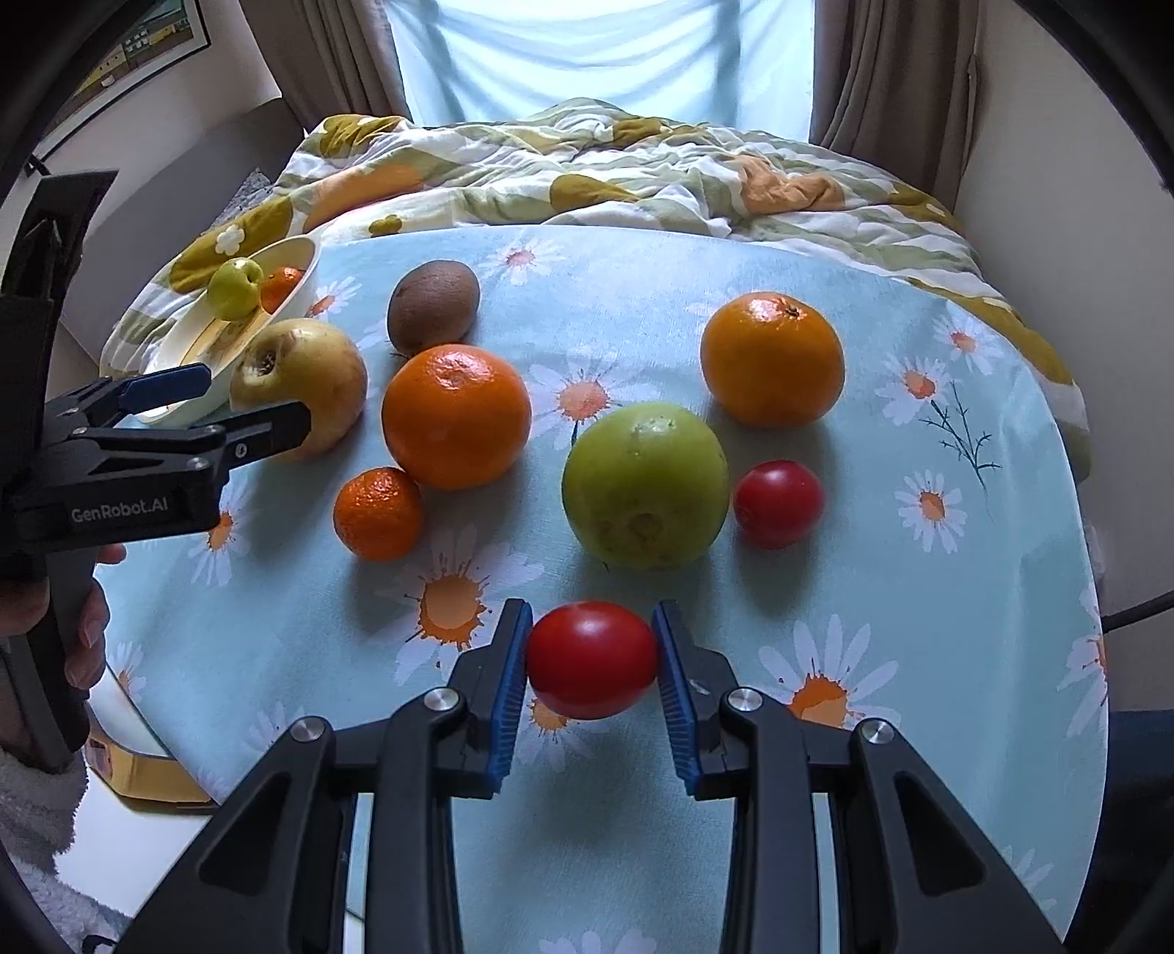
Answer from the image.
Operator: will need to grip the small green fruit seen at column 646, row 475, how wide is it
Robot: about 4.9 cm
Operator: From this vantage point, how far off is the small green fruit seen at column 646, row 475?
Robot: about 12.1 cm
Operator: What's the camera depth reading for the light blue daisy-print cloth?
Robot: about 13.5 cm
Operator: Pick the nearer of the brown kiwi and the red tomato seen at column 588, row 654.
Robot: the red tomato
